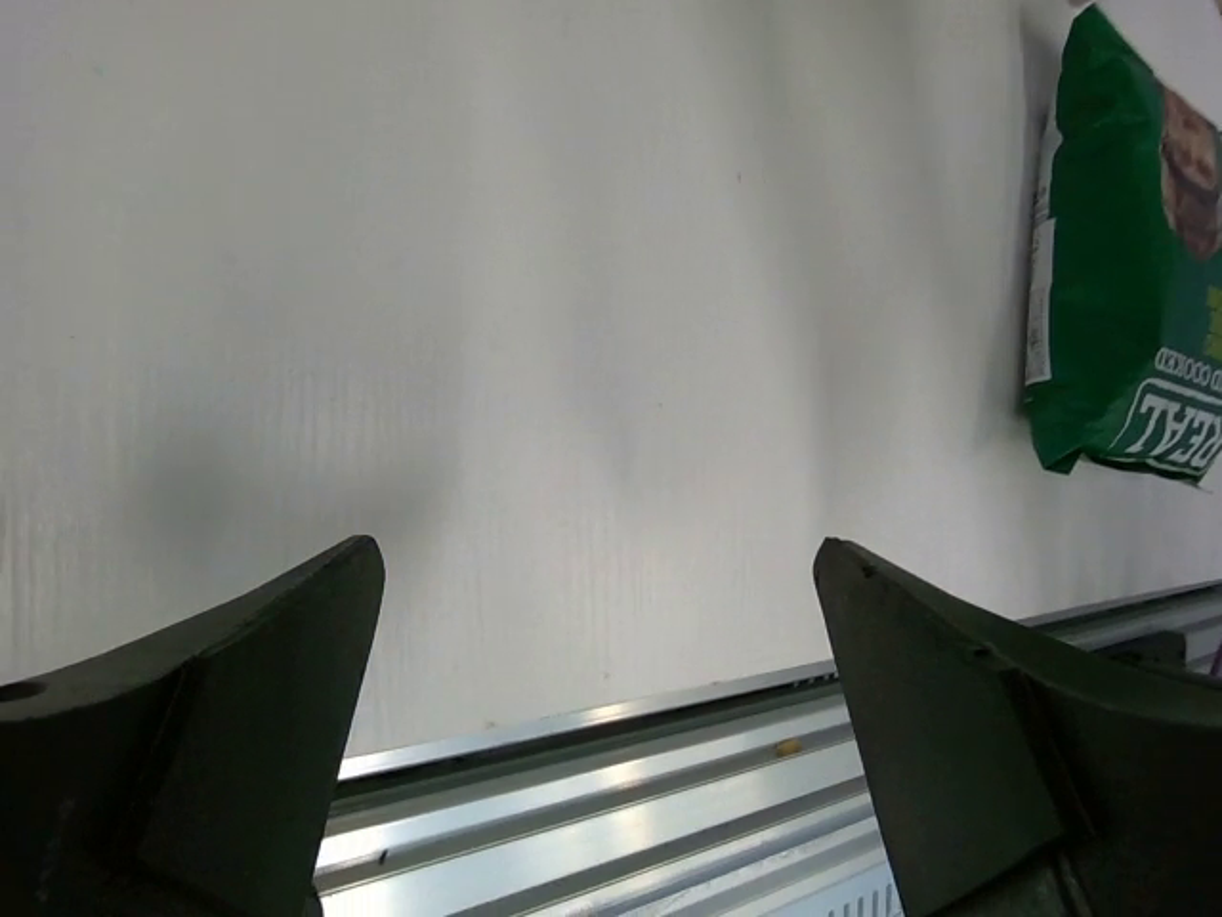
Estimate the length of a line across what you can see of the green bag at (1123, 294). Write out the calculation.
True span ≈ 23.1 cm
Edge pixels: (1123, 39), (1123, 467)
Span in the image = 467 - 39 = 428 px
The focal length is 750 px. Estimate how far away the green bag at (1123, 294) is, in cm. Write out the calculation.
Distance = focal length × true span / span in the image = 750 × 23.1 / 428 = 40.5 cm
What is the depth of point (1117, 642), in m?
0.504
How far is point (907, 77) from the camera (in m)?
0.368
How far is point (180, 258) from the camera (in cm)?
20.6
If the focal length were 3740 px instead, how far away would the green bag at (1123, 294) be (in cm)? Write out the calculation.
Distance = focal length × true span / span in the image = 3740 × 23.1 / 428 = 201.9 cm
